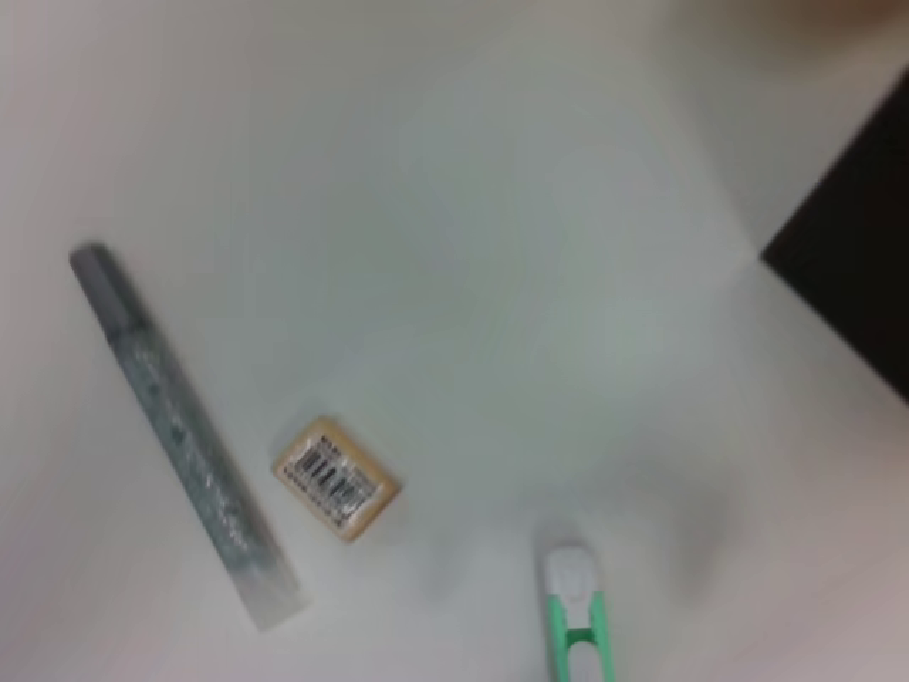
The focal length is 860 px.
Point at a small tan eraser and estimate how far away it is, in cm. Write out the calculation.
Position in the image: (327, 469)
Edges: (295, 439), (375, 516)
Size in pixels = sqrt((375 - 295)^2 + (516 - 439)^2) = 111 px
True size: about 3.3 cm
Distance = focal length * true size / size in pixels = 860 * 3.3 / 111 = 25.6 cm
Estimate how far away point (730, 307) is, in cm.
26.0
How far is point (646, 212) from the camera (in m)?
0.269
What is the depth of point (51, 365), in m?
0.271
